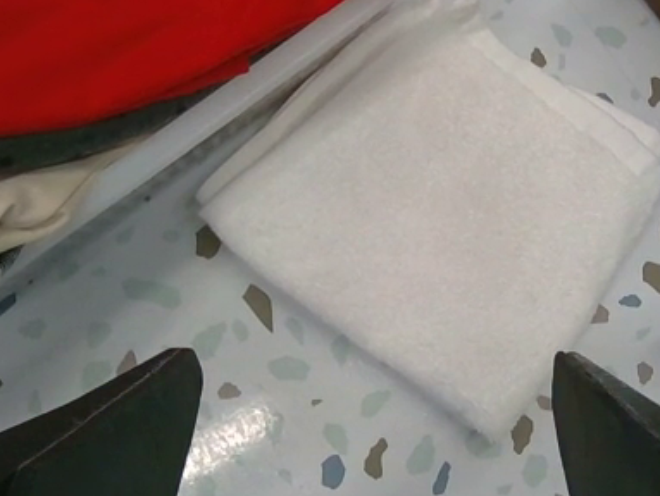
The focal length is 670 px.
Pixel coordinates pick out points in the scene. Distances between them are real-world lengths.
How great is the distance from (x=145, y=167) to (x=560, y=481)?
0.791ft

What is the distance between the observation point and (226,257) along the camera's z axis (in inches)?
14.28

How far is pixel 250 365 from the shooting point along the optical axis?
34.7 cm

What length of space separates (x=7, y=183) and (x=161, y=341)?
0.136 meters

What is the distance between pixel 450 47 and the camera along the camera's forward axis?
0.344 metres

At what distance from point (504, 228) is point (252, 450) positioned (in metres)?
0.165

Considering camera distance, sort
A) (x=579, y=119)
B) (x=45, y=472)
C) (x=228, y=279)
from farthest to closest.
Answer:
(x=228, y=279) > (x=579, y=119) > (x=45, y=472)

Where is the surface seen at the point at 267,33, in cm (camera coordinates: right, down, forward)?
(-2.2, -7.9, 25.3)

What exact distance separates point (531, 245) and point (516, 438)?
9.7cm

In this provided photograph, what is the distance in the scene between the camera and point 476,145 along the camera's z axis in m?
0.330

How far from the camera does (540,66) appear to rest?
0.376 metres

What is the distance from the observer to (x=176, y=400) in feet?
0.446

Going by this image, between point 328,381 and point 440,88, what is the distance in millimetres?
159

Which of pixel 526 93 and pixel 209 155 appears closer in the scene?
pixel 526 93

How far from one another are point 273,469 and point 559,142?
21.6cm

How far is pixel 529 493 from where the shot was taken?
0.320 meters

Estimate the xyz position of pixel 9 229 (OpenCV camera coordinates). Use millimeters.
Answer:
(-108, -6, 241)

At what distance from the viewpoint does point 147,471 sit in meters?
0.120

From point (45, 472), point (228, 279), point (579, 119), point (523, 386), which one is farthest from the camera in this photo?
point (228, 279)

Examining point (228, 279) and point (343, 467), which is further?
point (228, 279)

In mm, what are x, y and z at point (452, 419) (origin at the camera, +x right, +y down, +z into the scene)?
(62, 86, 332)

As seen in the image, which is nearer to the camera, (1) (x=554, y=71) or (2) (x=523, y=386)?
(2) (x=523, y=386)

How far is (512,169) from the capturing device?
1.069 ft
